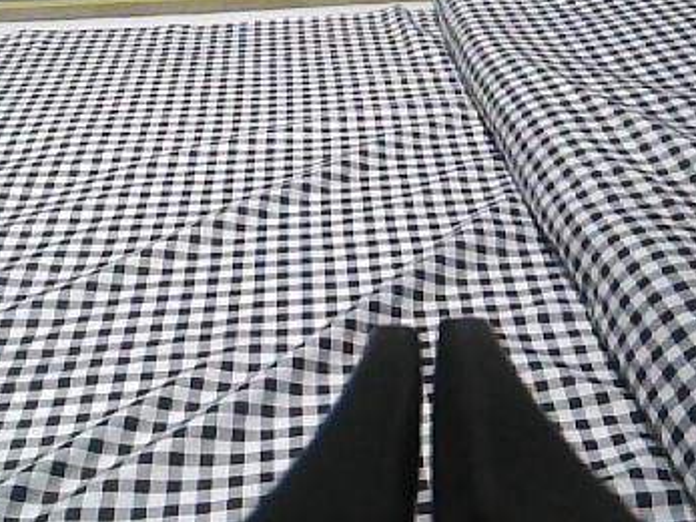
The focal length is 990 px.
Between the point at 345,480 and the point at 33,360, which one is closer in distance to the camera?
the point at 345,480

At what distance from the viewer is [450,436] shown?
10.0 cm

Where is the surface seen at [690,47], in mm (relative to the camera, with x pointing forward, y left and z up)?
(1075, -387, 239)

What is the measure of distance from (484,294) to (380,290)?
0.091m

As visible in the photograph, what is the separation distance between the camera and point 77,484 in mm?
719

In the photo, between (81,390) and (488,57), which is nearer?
(81,390)

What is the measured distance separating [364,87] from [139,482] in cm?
64.6

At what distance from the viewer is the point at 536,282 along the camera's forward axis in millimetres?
871

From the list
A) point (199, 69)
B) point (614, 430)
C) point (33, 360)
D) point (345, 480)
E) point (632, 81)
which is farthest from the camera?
point (199, 69)

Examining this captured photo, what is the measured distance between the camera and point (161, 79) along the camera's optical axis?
4.234 feet

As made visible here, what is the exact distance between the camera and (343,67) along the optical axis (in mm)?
1285

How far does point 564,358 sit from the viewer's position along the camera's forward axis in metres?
0.787

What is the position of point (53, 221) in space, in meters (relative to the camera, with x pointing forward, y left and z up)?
(1.011, 0.288, 0.040)

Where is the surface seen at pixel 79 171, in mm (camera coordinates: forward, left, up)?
(1097, 288, 98)

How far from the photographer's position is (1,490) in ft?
2.338

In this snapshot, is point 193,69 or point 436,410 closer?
point 436,410

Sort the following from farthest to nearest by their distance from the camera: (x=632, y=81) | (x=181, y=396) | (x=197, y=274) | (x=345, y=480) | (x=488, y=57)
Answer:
(x=488, y=57), (x=632, y=81), (x=197, y=274), (x=181, y=396), (x=345, y=480)

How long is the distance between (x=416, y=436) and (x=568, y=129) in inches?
34.94

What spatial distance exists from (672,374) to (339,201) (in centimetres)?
42.4

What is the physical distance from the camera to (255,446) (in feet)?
2.423

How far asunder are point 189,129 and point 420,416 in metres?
1.094

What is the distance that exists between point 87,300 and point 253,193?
0.209m

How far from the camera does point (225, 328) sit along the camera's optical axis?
851 mm
